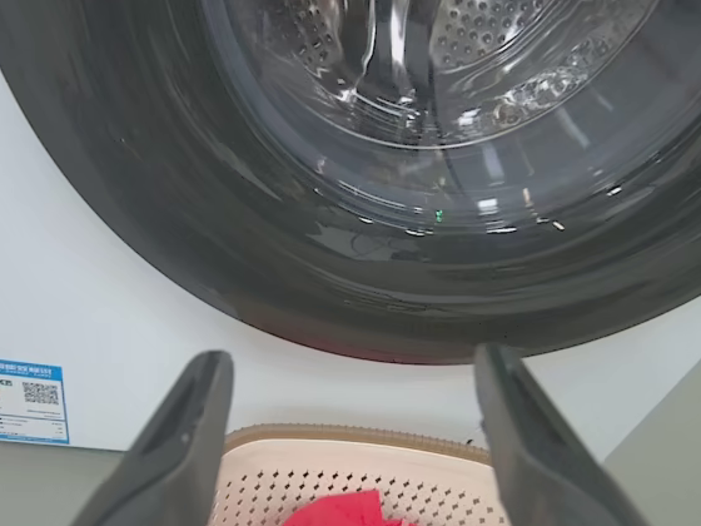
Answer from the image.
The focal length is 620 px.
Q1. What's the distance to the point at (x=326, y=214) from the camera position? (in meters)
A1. 0.383 meters.

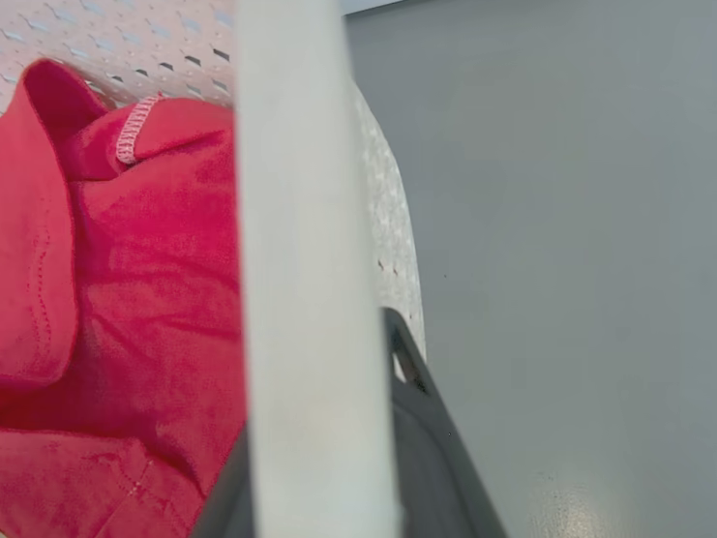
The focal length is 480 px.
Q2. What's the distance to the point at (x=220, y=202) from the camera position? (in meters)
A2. 0.149 meters.

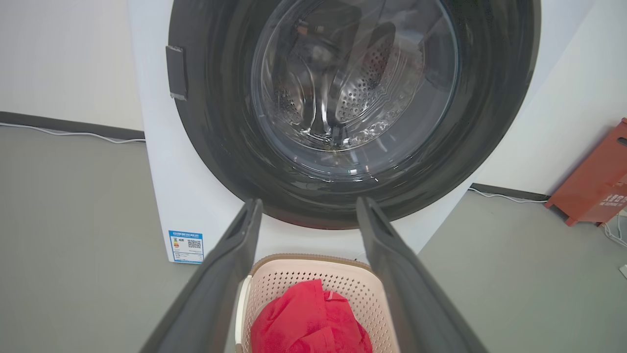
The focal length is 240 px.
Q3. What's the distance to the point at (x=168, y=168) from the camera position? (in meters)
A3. 0.412 meters.

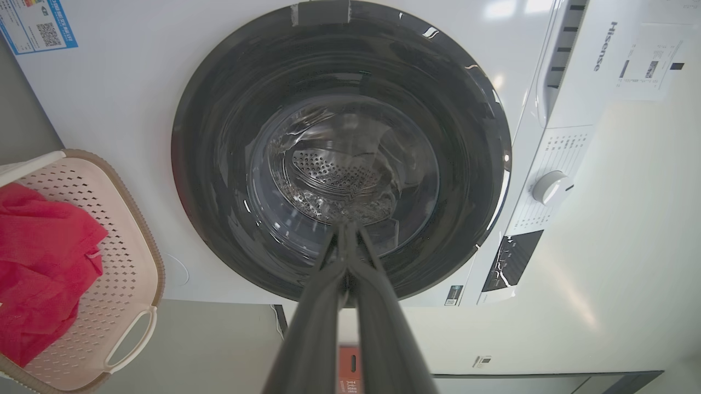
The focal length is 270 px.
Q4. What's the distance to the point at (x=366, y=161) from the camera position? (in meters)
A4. 0.441 meters.

